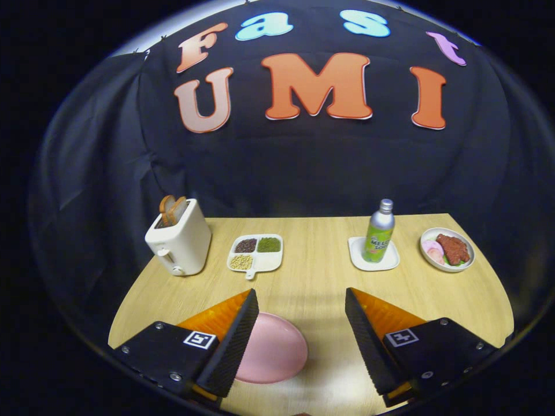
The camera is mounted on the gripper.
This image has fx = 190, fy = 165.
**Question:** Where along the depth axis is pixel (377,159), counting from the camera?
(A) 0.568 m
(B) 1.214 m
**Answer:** (A)

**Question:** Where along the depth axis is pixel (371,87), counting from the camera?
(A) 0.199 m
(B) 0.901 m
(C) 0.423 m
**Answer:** (C)

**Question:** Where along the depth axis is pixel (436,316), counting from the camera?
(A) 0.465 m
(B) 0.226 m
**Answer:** (B)

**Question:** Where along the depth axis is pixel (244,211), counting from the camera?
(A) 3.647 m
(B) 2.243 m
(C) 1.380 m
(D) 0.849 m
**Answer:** (D)

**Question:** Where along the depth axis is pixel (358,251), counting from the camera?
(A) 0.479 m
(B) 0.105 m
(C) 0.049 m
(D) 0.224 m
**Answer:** (A)

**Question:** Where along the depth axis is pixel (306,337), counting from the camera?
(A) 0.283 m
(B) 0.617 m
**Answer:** (A)

